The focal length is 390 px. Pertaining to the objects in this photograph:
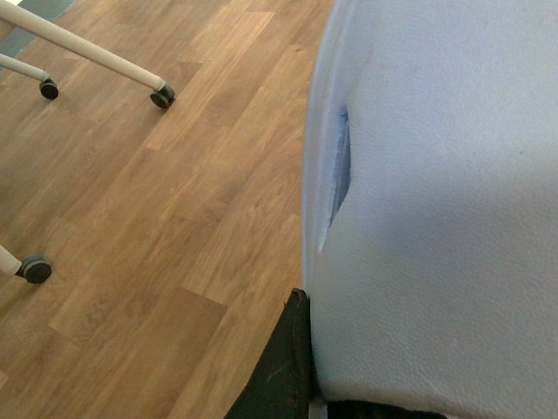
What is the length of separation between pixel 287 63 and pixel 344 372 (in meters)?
0.97

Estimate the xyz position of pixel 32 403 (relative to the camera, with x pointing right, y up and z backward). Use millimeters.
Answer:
(-430, -339, -671)

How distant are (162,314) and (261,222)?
234 mm

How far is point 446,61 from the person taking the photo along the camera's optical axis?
0.233 feet

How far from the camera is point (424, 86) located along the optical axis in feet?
0.23

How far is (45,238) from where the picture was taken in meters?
0.89

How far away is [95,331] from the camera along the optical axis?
0.71 metres

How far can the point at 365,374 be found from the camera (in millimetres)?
63

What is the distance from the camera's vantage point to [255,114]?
88.4 centimetres

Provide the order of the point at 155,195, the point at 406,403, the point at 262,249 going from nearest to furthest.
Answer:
the point at 406,403, the point at 262,249, the point at 155,195

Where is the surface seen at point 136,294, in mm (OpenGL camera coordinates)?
(-264, -156, -719)

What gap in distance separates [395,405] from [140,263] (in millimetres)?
756

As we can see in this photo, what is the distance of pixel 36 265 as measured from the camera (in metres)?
0.79

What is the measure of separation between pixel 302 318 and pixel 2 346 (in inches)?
35.91

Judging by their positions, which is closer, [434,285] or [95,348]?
[434,285]

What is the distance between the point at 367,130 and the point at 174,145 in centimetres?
89.2

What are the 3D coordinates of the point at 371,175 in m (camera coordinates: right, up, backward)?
(0.016, 0.006, -0.069)

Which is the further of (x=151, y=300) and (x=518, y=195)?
(x=151, y=300)

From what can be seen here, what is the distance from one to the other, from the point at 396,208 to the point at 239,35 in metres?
1.15

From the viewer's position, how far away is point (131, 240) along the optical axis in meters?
0.80

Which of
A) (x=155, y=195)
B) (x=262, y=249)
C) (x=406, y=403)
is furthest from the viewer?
(x=155, y=195)

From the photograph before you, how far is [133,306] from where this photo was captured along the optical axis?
708mm
